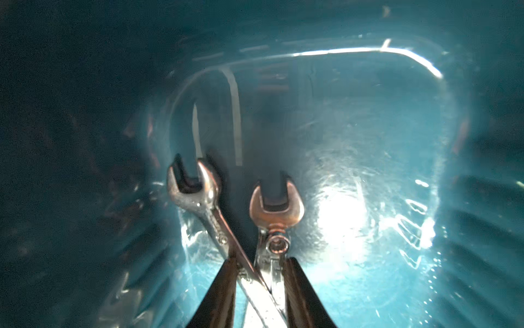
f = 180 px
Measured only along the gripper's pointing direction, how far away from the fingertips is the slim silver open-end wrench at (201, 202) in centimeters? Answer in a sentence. I'd say 1.1cm.
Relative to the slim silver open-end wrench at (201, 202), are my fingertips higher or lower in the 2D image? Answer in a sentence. The fingertips are lower in the 2D image.
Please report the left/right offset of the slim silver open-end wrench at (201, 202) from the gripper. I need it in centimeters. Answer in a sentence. I'd say 3.0cm left.
